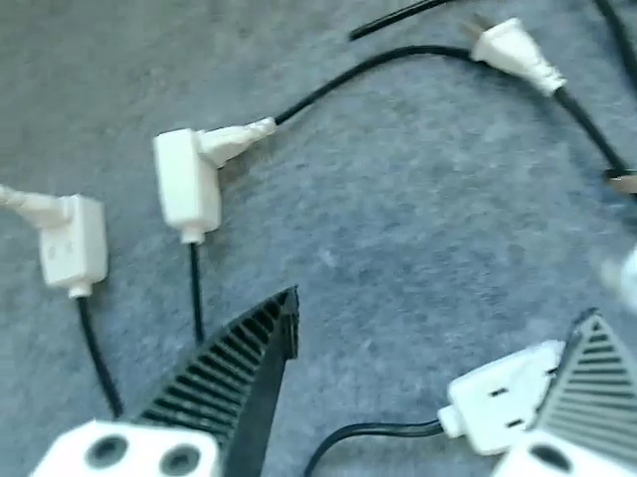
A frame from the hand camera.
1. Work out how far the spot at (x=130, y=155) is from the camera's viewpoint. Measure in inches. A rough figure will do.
10 inches
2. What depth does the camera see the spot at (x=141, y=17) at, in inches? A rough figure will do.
11 inches
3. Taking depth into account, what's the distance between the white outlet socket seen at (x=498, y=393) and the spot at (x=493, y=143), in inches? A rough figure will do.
4 inches
